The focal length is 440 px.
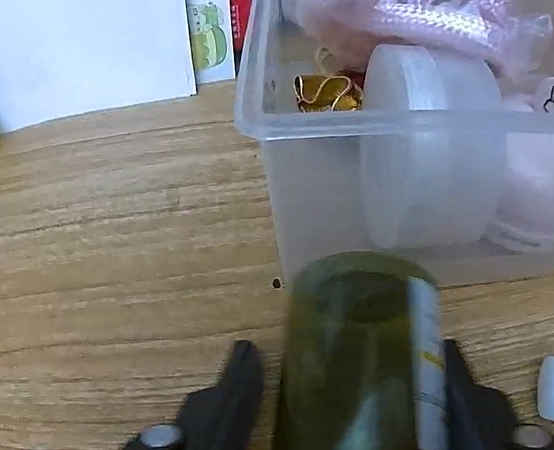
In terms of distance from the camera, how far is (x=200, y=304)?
14.5 centimetres

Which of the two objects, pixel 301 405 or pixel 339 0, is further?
pixel 339 0

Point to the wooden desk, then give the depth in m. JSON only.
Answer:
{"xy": [98, 294], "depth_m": 0.149}

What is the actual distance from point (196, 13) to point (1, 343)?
17.4cm

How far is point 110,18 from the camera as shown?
0.19 metres

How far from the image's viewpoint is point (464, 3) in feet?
0.36

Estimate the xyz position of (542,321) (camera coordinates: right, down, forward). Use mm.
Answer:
(90, 33, 129)

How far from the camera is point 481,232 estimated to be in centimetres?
11.7

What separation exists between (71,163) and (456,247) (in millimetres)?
177

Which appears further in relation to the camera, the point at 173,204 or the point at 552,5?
the point at 552,5

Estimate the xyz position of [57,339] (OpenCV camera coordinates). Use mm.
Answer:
(-79, 39, 138)

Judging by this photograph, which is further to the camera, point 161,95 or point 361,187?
point 161,95

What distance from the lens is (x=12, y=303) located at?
5.86 inches

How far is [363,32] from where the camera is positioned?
12.4cm

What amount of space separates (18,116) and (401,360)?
24.2cm

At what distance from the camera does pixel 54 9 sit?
0.595 feet

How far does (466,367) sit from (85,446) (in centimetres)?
11.2

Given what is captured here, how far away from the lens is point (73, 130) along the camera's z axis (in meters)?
0.22
